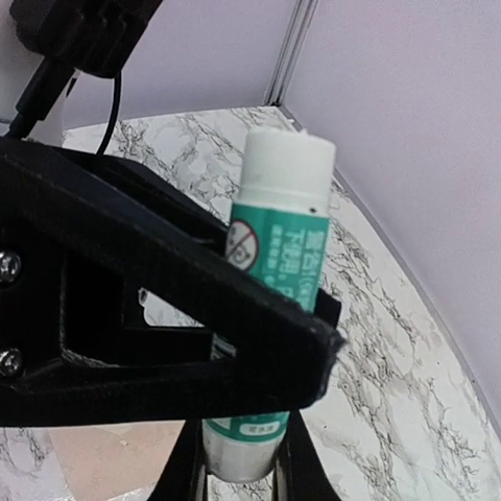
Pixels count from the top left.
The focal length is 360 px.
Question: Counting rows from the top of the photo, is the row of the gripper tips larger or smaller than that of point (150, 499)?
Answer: smaller

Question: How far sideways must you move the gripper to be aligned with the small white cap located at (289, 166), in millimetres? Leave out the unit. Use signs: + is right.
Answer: 10

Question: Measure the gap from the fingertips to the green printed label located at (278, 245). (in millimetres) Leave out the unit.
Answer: 62

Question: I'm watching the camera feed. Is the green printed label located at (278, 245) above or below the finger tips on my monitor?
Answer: above

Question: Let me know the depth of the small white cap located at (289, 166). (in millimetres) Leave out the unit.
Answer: 61

